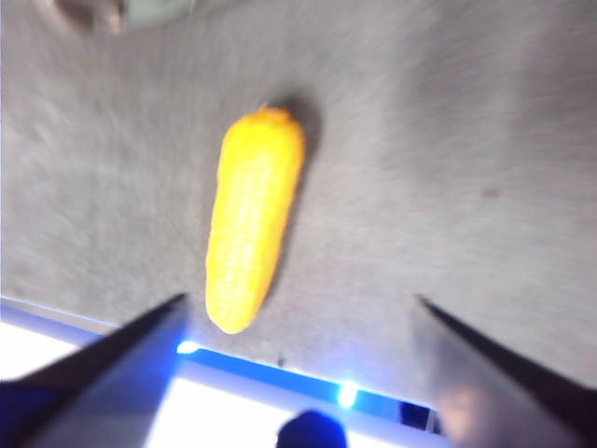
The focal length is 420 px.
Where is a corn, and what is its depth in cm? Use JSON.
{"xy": [253, 219], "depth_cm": 22.9}
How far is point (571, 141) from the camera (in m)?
0.21
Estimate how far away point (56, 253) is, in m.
0.33
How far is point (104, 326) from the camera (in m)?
0.32
